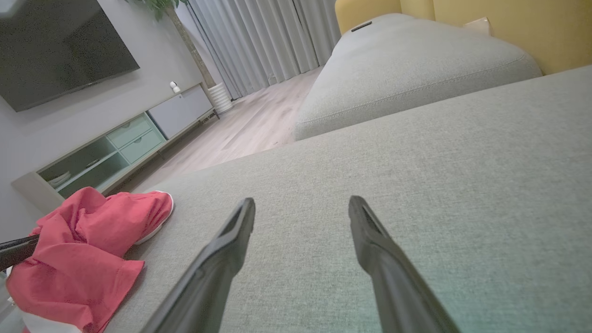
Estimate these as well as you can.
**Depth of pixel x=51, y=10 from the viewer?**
189.2 centimeters or so.

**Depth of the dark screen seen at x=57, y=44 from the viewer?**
188.7 centimeters or so.

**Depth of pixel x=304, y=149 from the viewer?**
35.4 centimeters or so.

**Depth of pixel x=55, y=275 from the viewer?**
22.7 centimeters or so.

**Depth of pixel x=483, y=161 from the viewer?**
18.4 centimeters or so.

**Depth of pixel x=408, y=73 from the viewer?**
54.7 centimeters or so.

